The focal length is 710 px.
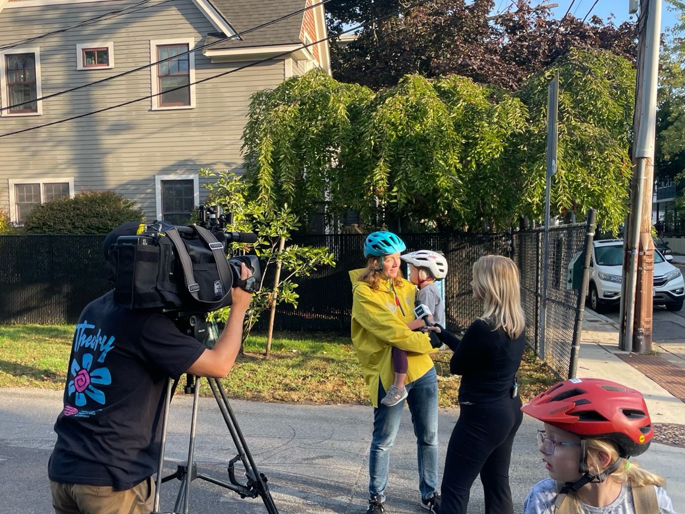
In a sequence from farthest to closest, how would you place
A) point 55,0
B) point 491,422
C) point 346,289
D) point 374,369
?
point 55,0 → point 346,289 → point 374,369 → point 491,422

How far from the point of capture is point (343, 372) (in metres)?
9.57

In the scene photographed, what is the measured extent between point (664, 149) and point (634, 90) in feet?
85.1

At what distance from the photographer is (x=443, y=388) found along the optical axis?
28.0 feet

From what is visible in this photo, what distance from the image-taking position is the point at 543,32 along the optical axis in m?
23.6

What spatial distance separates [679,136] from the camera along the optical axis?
115 feet

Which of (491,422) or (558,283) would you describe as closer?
(491,422)

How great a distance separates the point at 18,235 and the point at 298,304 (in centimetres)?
617

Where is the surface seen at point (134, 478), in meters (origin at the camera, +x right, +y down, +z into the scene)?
(-0.75, 0.80, 2.49)

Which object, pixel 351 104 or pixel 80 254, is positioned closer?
pixel 351 104

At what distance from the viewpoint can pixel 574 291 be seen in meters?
8.48

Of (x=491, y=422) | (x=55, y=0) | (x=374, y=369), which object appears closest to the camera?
(x=491, y=422)

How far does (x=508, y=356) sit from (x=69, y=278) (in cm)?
1216

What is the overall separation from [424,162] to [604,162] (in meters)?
2.74

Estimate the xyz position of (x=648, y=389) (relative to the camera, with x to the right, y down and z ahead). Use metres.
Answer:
(3.71, 1.62, 8.80)

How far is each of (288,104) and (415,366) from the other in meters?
7.90

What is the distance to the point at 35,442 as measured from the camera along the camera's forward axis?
6378 millimetres

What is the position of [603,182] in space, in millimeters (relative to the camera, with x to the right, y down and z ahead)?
(3931, -1111, 11055)

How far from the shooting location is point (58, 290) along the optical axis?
1416cm

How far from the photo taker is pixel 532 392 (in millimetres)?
8291

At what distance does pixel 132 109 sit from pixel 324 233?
26.8ft

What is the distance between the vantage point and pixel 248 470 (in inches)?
122

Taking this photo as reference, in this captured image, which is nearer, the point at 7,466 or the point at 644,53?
the point at 7,466
